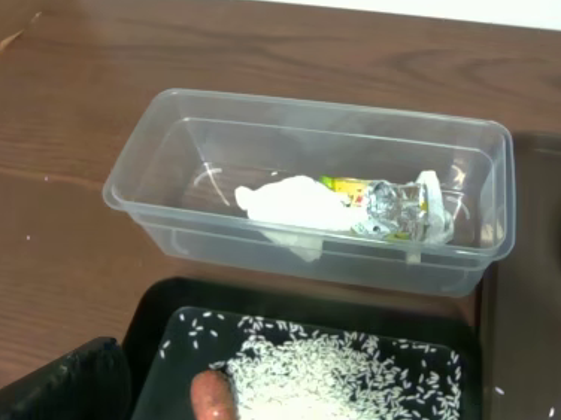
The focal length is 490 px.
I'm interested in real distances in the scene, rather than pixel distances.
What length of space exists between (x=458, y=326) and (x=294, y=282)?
146 mm

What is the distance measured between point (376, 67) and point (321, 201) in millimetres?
234

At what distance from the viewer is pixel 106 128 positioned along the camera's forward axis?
58.4cm

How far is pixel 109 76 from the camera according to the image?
25.10 inches

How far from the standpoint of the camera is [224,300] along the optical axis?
42.9cm

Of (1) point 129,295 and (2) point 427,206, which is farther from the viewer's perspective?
(1) point 129,295

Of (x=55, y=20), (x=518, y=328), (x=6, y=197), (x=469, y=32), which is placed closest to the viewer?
(x=518, y=328)

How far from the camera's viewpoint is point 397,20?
627mm

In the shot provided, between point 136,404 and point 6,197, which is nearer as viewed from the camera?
point 136,404

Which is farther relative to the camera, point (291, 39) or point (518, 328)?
point (291, 39)

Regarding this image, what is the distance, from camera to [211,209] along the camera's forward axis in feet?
1.621

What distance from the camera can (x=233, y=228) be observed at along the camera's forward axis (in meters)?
0.375

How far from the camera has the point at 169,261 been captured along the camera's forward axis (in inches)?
18.56

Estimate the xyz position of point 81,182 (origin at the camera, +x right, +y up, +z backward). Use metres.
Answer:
(-0.206, 0.030, -0.543)

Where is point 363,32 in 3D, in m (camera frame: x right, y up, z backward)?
(0.109, 0.236, -0.622)

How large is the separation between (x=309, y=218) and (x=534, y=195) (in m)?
0.224

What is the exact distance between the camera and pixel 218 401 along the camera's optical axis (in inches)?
14.45

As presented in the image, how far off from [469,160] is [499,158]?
40mm

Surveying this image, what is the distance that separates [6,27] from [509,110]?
0.662 meters

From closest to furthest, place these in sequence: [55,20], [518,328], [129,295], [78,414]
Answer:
1. [78,414]
2. [518,328]
3. [129,295]
4. [55,20]

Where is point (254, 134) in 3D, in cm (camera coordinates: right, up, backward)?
(-2.4, 7.3, -47.4)

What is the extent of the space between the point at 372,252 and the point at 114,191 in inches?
8.12

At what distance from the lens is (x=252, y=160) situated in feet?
1.645
